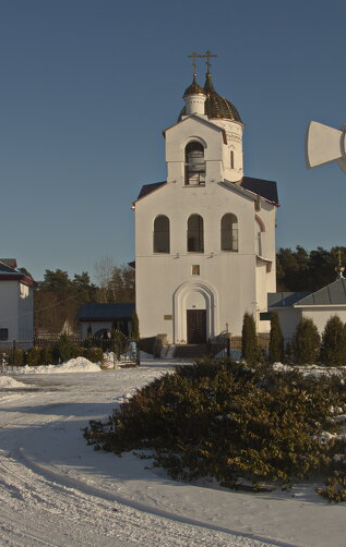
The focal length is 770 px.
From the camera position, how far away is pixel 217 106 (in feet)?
163

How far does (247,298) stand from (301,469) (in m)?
33.4

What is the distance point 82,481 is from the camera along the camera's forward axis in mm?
8607

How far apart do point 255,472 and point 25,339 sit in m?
45.8

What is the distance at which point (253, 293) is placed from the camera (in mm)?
40846

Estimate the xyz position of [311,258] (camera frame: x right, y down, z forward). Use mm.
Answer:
(13912, -1477, 76823)

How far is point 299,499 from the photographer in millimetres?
7357

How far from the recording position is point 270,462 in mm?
7711

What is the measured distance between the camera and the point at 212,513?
7.07m

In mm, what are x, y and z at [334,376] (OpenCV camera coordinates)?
(2169, 1385, 10250)

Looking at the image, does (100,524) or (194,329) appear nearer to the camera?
(100,524)

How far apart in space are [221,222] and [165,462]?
111ft

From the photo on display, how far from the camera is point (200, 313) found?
137ft

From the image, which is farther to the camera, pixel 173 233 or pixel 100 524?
pixel 173 233

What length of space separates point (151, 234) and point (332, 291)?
10614 millimetres

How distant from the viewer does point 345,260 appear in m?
62.4

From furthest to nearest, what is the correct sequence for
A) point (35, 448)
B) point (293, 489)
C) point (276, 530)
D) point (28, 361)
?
1. point (28, 361)
2. point (35, 448)
3. point (293, 489)
4. point (276, 530)

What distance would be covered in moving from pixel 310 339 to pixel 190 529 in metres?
27.4

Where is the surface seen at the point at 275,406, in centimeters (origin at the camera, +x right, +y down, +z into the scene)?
(112, 146, 837)

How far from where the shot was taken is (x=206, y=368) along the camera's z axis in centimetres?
1108

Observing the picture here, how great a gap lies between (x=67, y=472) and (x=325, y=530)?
3.72 m

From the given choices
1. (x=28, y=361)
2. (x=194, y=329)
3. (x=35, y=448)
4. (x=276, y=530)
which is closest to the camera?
(x=276, y=530)
